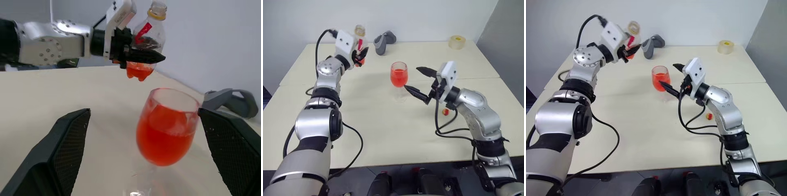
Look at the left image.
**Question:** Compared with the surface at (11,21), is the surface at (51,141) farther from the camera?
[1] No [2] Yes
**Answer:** [1] No

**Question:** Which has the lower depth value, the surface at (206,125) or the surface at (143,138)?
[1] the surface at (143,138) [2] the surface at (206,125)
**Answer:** [2] the surface at (206,125)

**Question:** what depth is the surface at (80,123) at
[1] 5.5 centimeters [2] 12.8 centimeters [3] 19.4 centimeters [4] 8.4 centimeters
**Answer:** [4] 8.4 centimeters

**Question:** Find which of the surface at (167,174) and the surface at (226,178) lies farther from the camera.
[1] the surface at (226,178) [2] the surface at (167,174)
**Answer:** [2] the surface at (167,174)

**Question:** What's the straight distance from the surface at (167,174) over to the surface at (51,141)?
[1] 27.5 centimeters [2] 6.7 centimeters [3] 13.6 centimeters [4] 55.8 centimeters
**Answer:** [1] 27.5 centimeters

